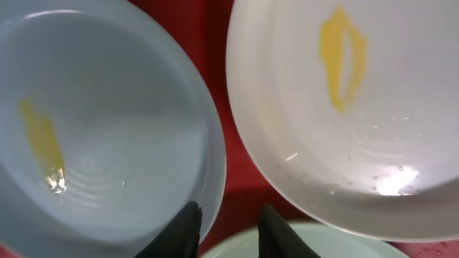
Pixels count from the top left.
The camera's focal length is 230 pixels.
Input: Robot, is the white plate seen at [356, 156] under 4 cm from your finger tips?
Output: No.
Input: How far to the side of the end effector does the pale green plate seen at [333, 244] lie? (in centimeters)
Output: 7 right
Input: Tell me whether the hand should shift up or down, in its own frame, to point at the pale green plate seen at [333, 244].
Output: down
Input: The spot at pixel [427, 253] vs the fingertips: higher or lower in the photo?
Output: Lower.
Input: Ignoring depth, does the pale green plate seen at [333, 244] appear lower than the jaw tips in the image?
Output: Yes.
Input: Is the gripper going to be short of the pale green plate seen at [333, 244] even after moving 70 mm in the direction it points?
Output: No.
